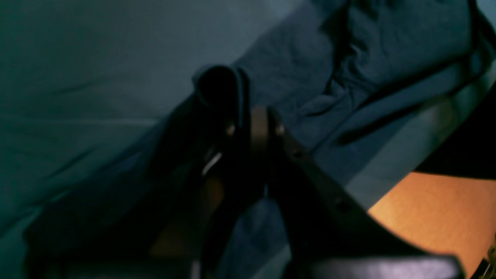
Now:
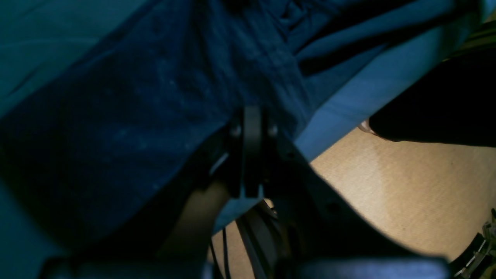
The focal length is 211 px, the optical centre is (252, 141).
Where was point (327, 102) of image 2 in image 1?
[365, 167]
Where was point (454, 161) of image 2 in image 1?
[458, 188]
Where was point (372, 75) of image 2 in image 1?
[405, 140]
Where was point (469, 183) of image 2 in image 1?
[476, 210]
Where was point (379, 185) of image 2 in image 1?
[387, 216]
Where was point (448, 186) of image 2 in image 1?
[456, 215]
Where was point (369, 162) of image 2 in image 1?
hidden
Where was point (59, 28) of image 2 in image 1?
[118, 112]
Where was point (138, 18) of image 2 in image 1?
[193, 100]
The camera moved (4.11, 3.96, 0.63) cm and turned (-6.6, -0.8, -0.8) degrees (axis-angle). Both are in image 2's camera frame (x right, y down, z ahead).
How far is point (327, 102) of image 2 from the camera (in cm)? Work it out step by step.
Match in image 1: (365, 167)
Lens distortion: small
With the camera's turn undone = (365, 167) rotated by (6.6, 0.8, 0.8) degrees = (368, 144)
Shift in y = 144 - 102 = 42 px
Pixels from centre = 144 - 141 = 3 px
Depth = (focal length * move down - pixels from centre * move ahead) / shift = (211 * 3.96 - 3 * 0.63) / 42 = (835.56 - 1.89) / 42 = 833.67 / 42 = 19.8 cm
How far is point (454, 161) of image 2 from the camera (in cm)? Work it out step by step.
Match in image 1: (458, 188)
Lens distortion: small
With the camera's turn undone = (458, 188) rotated by (6.6, 0.8, 0.8) degrees = (459, 166)
Shift in x = 459 - 454 = 5 px, too small to triangulate
Depth by eye ≈ 121.9 cm
